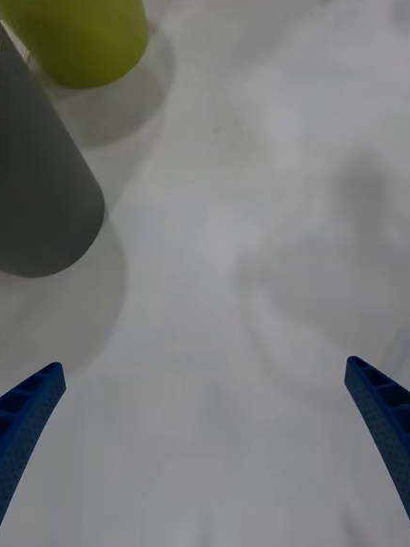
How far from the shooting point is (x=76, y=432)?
1.239 feet

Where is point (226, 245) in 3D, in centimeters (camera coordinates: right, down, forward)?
(2.4, -3.0, 40.4)

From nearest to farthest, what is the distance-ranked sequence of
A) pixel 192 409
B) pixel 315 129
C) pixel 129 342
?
pixel 192 409, pixel 129 342, pixel 315 129

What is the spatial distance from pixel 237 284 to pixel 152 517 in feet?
0.758

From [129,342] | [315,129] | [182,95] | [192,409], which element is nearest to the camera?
[192,409]

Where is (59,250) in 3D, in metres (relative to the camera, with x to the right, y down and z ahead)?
(-0.152, -0.024, 0.392)

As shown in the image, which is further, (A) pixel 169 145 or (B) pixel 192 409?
(A) pixel 169 145

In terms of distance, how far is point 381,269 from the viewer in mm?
371

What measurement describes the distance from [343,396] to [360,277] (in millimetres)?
116

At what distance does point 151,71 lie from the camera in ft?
1.602

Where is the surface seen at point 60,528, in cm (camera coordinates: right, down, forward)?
(-13.6, 24.0, 35.6)

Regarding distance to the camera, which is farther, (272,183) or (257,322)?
(272,183)

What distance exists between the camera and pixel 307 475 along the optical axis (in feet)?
1.092

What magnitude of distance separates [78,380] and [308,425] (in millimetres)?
234

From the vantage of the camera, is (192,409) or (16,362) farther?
(16,362)

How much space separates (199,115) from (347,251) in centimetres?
24.3

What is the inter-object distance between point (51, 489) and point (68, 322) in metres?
0.163

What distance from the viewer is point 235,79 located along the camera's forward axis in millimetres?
463

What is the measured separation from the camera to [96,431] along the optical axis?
0.374m

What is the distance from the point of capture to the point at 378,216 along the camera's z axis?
387 millimetres

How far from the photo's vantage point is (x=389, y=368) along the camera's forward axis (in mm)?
345

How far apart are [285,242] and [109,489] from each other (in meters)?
0.299

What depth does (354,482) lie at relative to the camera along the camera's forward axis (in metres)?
0.326
